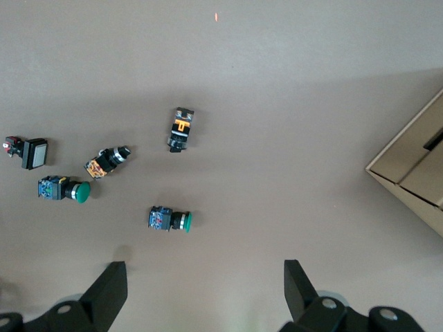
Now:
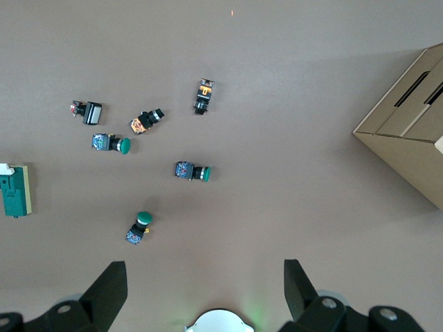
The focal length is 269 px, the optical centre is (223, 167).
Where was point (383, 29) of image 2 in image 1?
[414, 39]
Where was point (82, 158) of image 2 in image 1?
[29, 206]
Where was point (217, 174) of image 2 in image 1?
[200, 221]
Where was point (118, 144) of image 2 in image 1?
[73, 192]
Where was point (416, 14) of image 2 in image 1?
out of view
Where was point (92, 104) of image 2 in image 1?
[32, 144]
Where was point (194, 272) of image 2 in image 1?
[177, 322]
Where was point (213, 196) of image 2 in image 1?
[197, 243]
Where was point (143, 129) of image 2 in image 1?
[104, 173]
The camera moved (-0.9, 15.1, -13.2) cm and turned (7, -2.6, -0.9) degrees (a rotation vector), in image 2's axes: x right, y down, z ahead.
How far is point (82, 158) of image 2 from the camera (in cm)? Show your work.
Match in image 1: (29, 206)
Lens distortion: small
Without the rotation = (29, 206) rotated by (-7, 2.6, 0.9) degrees = (42, 236)
Parallax in y = 236 - 158 = 78 px
Pixels from centre = 236 - 167 = 69 px
Depth = (focal length * move down - pixels from centre * move ahead) / parallax = (269 * 15.1 - 69 * (-13.2)) / 78 = (4061.9 - (-910.8)) / 78 = 4972.7 / 78 = 63.8 cm
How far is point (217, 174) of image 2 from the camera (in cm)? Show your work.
Match in image 1: (200, 221)
Lens distortion: small
Without the rotation = (200, 221) rotated by (-7, 2.6, 0.9) degrees = (211, 256)
Parallax in y = 256 - 174 = 82 px
Pixels from centre = 256 - 167 = 89 px
Depth = (focal length * move down - pixels from centre * move ahead) / parallax = (269 * 15.1 - 89 * (-13.2)) / 82 = (4061.9 - (-1174.8)) / 82 = 5236.7 / 82 = 63.9 cm
